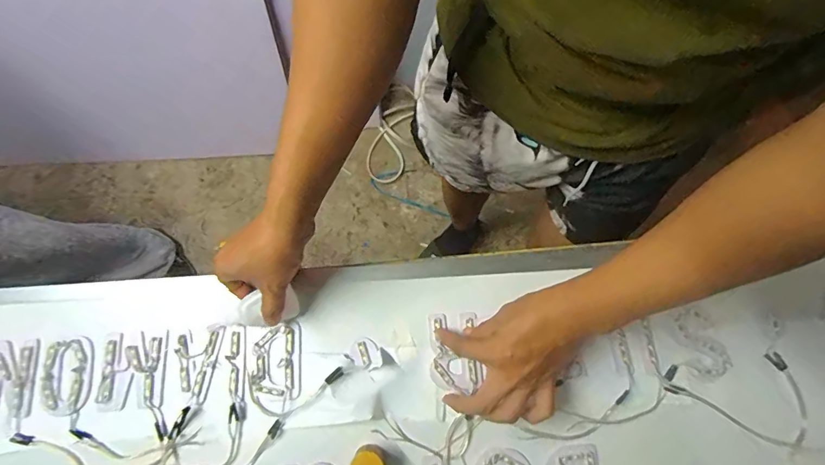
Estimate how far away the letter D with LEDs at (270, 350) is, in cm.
48.6
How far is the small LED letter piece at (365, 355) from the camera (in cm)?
48.6
